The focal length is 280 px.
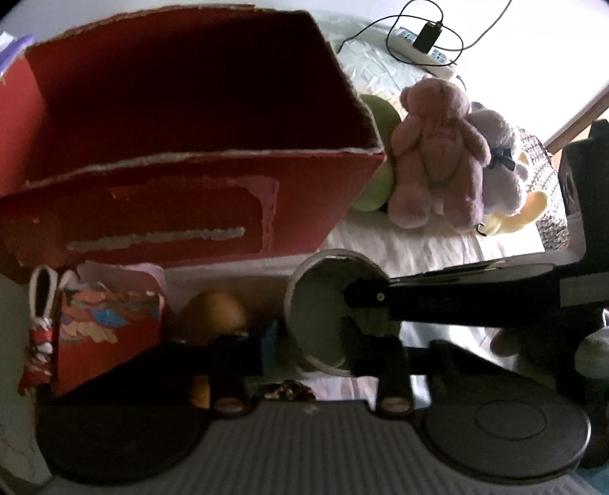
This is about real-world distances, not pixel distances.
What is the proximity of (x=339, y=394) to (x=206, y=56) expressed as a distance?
316 millimetres

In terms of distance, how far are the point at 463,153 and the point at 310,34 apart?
169 millimetres

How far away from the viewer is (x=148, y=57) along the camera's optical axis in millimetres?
188

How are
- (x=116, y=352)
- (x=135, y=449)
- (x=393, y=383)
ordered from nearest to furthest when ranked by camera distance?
(x=135, y=449) → (x=393, y=383) → (x=116, y=352)

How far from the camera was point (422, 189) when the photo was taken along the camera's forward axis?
229 millimetres

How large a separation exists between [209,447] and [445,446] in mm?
48

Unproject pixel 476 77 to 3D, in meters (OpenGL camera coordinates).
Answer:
(0.561, 0.605, -0.717)

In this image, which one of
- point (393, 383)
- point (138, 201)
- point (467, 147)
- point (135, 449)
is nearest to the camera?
point (135, 449)

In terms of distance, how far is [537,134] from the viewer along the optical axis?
0.875m

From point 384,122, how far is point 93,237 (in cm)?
23.3

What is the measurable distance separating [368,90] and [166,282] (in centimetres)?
32.3

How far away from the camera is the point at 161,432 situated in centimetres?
4.6

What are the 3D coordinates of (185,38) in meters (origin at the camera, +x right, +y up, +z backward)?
(-0.117, 0.199, -0.185)

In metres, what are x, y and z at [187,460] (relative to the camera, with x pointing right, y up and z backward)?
(-0.024, -0.040, -0.040)

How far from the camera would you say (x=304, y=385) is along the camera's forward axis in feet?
0.573

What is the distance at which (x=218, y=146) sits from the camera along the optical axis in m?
0.240

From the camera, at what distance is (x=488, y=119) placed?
0.202 m

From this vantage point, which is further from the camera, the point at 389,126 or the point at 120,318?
the point at 389,126

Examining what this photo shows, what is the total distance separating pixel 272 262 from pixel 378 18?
0.627 m

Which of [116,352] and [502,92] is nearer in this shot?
[116,352]

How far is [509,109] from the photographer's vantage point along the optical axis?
0.846 meters

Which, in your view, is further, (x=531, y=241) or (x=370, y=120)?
(x=531, y=241)

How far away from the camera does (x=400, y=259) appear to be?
0.237 metres
